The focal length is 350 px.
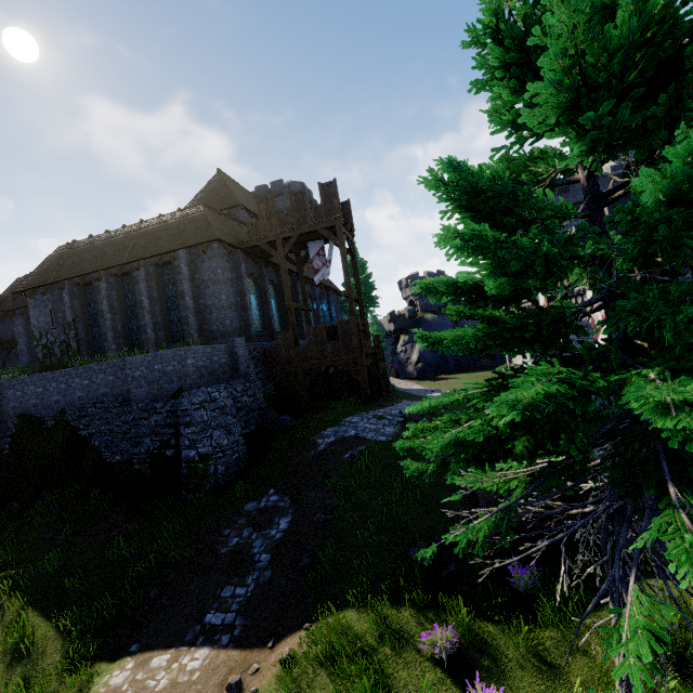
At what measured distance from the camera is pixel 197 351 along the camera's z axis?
15.8m

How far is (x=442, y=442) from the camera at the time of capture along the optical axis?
3932 millimetres

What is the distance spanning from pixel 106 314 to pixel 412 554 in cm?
2224

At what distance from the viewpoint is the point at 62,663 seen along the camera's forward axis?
8.12 m

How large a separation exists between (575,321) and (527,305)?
3289 centimetres

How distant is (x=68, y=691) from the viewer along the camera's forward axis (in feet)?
25.5

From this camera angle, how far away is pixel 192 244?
19.6 meters

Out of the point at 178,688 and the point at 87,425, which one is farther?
the point at 87,425

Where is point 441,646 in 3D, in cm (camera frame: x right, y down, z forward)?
(167, 531, 612)

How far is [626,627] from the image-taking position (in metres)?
2.45

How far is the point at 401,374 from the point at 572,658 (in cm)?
5295

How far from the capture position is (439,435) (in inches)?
159

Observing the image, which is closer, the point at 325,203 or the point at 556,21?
the point at 556,21

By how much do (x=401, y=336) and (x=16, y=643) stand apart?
5480 cm

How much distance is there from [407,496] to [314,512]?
2.91 meters

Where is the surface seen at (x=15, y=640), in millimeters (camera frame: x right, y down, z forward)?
(-8383, 7450, 8781)

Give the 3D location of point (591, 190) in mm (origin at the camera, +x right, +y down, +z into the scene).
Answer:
(2939, -1875, 4152)

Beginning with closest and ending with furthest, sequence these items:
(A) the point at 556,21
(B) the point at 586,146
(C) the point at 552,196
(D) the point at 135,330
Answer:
(A) the point at 556,21
(B) the point at 586,146
(C) the point at 552,196
(D) the point at 135,330

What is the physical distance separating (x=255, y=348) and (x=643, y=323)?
20035 mm

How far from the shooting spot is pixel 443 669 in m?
6.01

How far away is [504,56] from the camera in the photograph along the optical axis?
3967 millimetres

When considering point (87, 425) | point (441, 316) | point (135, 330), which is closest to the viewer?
point (87, 425)

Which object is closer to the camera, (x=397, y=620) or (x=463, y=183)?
(x=463, y=183)
